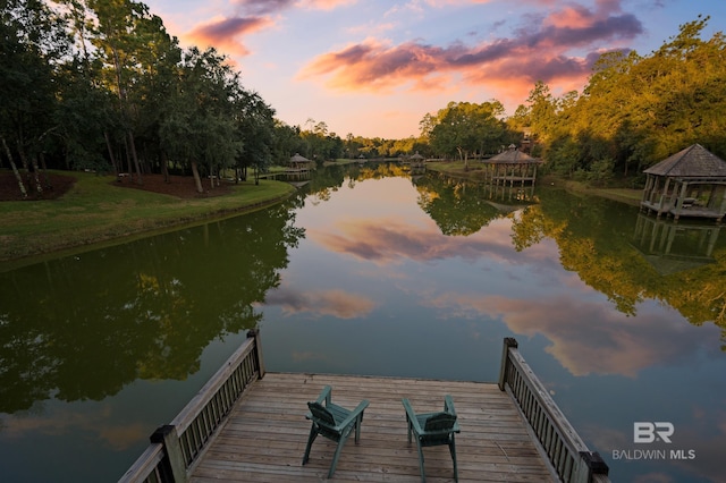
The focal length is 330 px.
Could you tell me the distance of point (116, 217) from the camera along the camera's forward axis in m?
18.9

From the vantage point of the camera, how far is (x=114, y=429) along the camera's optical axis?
5.27 m

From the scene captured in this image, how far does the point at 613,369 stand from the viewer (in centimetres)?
670

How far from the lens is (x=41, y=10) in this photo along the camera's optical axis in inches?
718

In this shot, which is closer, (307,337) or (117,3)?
(307,337)

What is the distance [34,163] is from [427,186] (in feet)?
112

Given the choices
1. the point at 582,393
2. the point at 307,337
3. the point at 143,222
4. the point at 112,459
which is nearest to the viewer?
the point at 112,459

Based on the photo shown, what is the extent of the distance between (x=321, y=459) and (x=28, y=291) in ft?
41.7

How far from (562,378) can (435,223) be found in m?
14.2

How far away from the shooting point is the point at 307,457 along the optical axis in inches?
153

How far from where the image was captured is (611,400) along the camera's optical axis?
19.1ft

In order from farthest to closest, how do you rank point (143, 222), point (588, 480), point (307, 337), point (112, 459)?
point (143, 222) → point (307, 337) → point (112, 459) → point (588, 480)

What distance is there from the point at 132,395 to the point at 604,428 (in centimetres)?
823

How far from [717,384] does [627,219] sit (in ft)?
58.3

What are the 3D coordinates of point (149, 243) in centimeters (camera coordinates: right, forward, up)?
(-1075, 1636, -9)

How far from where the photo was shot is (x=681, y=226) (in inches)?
736

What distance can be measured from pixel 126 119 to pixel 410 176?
39.0 metres

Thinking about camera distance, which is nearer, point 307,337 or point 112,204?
point 307,337

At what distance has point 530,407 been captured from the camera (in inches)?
170

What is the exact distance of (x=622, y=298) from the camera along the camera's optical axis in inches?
388

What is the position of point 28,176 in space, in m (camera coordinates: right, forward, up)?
(-22.31, 21.73, 4.36)

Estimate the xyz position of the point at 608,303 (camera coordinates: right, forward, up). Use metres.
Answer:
(7.23, 9.58, -1.82)
